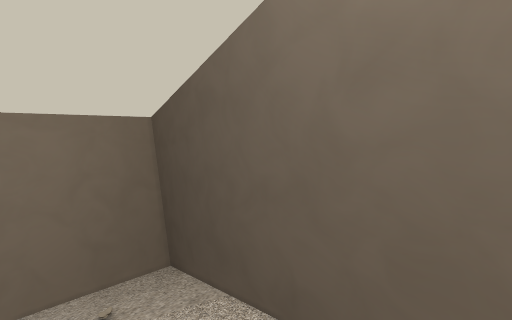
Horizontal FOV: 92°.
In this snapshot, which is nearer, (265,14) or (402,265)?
(402,265)

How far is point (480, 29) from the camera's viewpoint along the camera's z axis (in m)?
0.84

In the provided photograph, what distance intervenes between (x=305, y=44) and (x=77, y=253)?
10.961 feet

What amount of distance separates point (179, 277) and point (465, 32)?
3.30 m

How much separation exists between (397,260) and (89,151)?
3489mm

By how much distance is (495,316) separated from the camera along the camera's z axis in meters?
0.87

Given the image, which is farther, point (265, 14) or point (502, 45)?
point (265, 14)

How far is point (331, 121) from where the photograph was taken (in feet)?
4.34

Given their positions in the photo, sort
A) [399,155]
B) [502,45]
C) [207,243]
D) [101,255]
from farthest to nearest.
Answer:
[101,255]
[207,243]
[399,155]
[502,45]

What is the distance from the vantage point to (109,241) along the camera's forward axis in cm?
313.6

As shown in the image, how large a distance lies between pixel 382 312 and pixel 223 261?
4.909 feet

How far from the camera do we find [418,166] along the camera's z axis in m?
1.02

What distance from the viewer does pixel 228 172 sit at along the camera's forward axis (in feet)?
7.07

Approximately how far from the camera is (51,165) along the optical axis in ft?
9.53

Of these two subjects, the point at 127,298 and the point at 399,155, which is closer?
the point at 399,155

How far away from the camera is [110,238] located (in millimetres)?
3148

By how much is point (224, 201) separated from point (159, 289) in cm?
139.6

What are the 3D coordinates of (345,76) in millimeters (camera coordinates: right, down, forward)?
(450, -420, 1240)

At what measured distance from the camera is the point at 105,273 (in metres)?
3.06

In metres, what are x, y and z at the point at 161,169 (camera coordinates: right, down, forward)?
(-1.351, 0.136, 3.526)

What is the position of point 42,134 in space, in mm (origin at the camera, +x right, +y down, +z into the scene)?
(-2509, -300, 2898)

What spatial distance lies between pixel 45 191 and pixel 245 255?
8.193ft

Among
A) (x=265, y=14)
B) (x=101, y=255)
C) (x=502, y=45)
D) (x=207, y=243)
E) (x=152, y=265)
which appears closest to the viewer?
(x=502, y=45)
